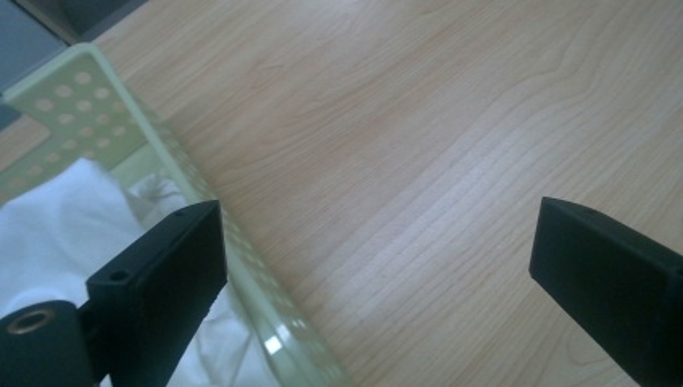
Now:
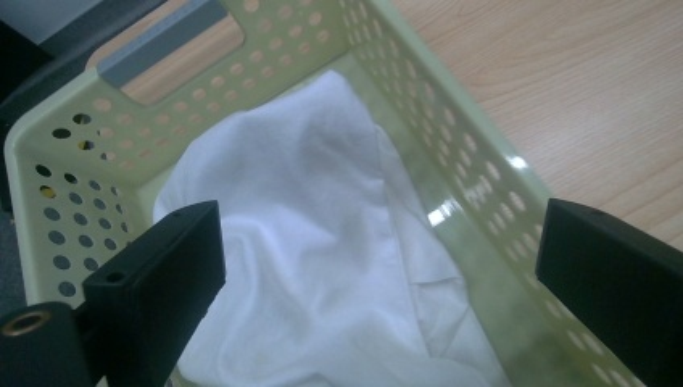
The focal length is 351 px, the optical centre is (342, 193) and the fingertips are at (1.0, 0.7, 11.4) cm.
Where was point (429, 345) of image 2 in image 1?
[213, 376]
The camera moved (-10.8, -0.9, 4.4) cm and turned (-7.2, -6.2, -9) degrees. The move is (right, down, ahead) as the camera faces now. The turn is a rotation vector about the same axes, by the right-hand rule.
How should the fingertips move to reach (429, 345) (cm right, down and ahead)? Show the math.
Same point in image 1: (213, 376)
Lens distortion: small
With the camera's turn undone = (213, 376) rotated by (7.2, 6.2, 9) degrees = (239, 301)
Parallax in x = 239 - 429 = -190 px
Pixels from centre = 239 - 342 = -103 px
Depth = (focal length * move right - pixels from centre * move ahead) / parallax = (351 * (-10.8) - (-103) * 4.4) / (-190) = (-3790.8 - (-453.2)) / (-190) = -3337.6 / (-190) = 17.6 cm
Right of the camera = (x - centre x) * depth / focal length = (429 - 342) * 17.6 / 351 = 4.4 cm
Down from the camera = (y - centre y) * depth / focal length = (345 - 193) * 17.6 / 351 = 7.6 cm
Offset = (right, down, depth) - fingertips = (4.4, 7.6, 17.6) - (1.0, 0.7, 11.4) = (3.4, 6.9, 6.2) cm
Would the fingertips close on that exact spot? no
